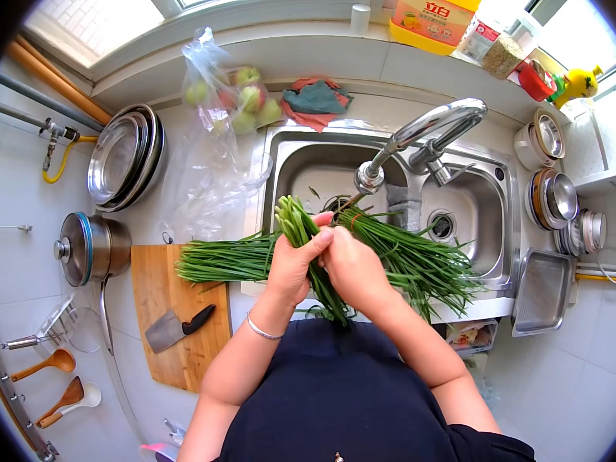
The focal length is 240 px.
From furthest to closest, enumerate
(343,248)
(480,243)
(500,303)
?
(480,243) > (500,303) > (343,248)

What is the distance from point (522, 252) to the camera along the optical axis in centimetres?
47.1

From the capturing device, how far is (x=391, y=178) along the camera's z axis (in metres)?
0.626

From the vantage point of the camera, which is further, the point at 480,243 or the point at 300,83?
the point at 480,243

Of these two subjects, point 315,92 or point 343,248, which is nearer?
point 343,248

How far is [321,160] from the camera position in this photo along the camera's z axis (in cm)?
69.7

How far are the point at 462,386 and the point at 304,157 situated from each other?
2.197 ft

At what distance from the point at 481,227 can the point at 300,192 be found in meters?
0.598

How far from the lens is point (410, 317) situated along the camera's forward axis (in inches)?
11.18

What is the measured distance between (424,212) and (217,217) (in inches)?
23.14

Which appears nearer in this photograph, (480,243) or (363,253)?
(363,253)

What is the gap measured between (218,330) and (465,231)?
0.777 metres

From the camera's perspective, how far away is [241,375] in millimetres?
271

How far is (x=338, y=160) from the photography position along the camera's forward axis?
702 mm

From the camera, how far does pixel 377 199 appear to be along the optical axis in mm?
682

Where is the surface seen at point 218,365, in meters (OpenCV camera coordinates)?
(-0.128, 0.188, 0.277)

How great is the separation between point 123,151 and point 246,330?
0.645m

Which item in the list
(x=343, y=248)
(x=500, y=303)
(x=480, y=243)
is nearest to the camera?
(x=343, y=248)

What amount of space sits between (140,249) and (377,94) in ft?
2.469

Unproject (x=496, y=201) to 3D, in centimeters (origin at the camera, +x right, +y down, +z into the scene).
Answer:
(60.6, -10.0, 57.8)

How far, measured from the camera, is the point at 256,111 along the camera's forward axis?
478mm

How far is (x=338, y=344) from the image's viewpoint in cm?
35.1

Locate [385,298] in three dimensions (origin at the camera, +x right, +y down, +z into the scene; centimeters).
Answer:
(10.0, 8.7, 28.6)
